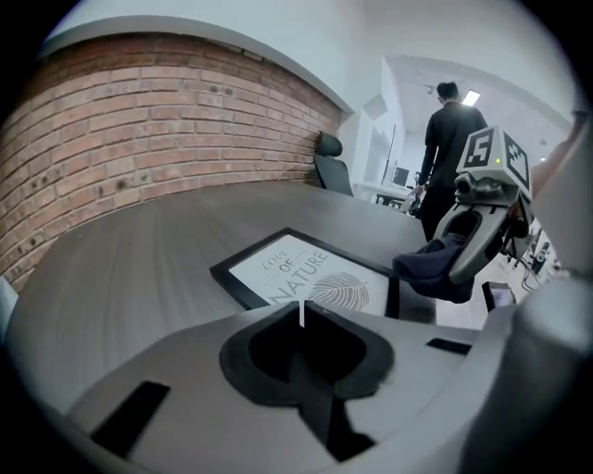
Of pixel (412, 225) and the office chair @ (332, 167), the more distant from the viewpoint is the office chair @ (332, 167).
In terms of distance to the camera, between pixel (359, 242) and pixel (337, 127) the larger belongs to pixel (337, 127).
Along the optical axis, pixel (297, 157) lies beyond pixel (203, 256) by 0.739 m.
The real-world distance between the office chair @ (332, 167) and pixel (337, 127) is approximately 0.520 m.
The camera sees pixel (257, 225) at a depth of 0.285 m.
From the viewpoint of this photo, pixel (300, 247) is 0.217 m away.
